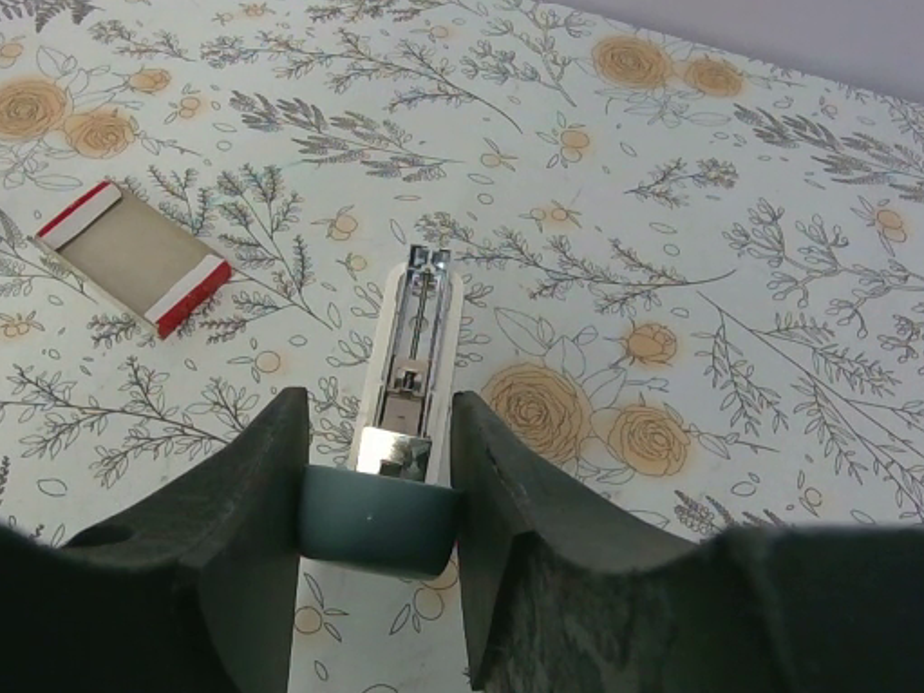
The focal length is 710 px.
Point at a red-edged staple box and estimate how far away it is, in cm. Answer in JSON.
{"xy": [156, 272], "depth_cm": 27.2}
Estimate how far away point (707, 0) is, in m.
0.348
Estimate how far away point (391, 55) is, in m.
0.347
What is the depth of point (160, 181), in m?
0.300
